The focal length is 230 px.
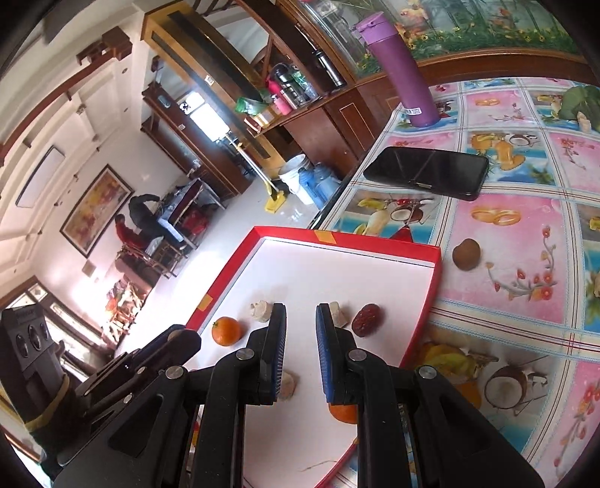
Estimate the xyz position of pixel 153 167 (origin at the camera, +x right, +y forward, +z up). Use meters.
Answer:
(-3.087, 4.010, 1.770)

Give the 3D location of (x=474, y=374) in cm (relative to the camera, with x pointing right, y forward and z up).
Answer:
(11.8, 10.4, -8.3)

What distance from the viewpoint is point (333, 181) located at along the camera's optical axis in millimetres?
1546

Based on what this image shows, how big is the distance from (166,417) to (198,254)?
3363 mm

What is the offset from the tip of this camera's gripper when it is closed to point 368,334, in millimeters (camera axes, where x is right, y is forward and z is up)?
(55, 43, -31)

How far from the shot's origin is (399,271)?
0.191 meters

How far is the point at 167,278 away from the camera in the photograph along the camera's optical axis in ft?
11.156

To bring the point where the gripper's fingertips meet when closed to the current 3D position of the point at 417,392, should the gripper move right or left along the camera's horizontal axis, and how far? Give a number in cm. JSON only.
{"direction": "right", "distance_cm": 3.9}

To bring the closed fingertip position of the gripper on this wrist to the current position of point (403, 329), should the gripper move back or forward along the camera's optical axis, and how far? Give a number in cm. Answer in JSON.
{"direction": "forward", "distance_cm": 2.9}

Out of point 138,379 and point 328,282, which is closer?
point 138,379

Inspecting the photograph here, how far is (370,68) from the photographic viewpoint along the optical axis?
97.1cm

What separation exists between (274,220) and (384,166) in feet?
6.539

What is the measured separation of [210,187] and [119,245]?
2279 mm

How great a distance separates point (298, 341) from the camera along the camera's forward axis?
205mm

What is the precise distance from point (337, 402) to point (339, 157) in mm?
1617

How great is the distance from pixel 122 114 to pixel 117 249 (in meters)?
2.699

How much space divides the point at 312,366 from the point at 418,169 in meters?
0.253

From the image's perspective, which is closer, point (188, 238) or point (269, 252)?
point (269, 252)

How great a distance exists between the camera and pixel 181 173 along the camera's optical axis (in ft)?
14.427

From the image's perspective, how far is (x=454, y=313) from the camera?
143 millimetres

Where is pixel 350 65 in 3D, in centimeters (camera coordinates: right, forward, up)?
(31.3, 102.0, 109.8)

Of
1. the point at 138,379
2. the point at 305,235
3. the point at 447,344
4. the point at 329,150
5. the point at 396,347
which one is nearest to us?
the point at 138,379

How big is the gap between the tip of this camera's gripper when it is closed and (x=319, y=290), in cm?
10.4

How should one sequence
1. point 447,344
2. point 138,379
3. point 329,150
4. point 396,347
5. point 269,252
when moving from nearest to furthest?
point 138,379 → point 447,344 → point 396,347 → point 269,252 → point 329,150

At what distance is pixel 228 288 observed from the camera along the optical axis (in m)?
0.321

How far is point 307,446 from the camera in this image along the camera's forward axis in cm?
13.2
